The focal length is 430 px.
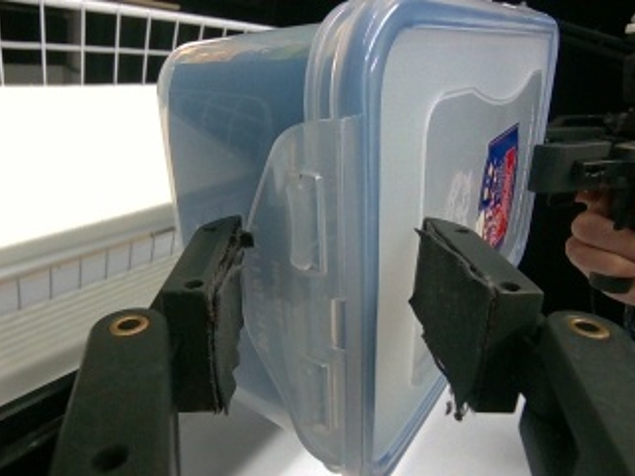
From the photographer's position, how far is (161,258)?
1.466ft

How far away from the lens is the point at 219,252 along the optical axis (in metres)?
0.088

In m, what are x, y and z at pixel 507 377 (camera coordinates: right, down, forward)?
(0.034, 0.025, 0.079)

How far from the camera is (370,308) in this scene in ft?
0.322

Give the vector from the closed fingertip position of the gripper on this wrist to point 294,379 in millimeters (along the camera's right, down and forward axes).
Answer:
(-9, 33, 10)

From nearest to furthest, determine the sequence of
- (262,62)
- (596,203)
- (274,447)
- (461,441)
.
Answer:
1. (262,62)
2. (596,203)
3. (274,447)
4. (461,441)

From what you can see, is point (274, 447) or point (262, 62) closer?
point (262, 62)

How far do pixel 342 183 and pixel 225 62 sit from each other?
50 mm

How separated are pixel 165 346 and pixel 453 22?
109 millimetres

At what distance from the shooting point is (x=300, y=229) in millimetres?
98

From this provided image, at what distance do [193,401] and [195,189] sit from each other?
0.087 meters

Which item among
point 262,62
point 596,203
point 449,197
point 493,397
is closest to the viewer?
point 493,397

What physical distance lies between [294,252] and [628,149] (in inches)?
7.88

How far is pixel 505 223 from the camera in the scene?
0.230 meters

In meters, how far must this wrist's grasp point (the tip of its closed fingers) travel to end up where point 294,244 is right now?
0.016

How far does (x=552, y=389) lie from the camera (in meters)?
0.068

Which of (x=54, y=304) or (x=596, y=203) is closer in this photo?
(x=596, y=203)

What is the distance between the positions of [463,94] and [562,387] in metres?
0.110

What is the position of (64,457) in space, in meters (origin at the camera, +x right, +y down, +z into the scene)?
(-0.028, 0.024, 0.046)

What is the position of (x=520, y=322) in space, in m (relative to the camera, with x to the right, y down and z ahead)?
(0.035, 0.015, 0.076)

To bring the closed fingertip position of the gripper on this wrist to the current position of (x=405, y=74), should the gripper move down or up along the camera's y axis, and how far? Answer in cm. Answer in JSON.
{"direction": "up", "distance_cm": 4.4}

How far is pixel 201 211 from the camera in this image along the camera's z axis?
0.493ft

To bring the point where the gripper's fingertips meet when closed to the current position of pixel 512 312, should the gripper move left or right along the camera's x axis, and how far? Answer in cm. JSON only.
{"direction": "right", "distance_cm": 3.1}

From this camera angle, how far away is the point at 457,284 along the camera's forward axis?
0.087 m

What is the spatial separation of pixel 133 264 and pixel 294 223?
0.375 m

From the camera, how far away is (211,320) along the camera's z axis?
74mm

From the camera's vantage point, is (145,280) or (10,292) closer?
(10,292)
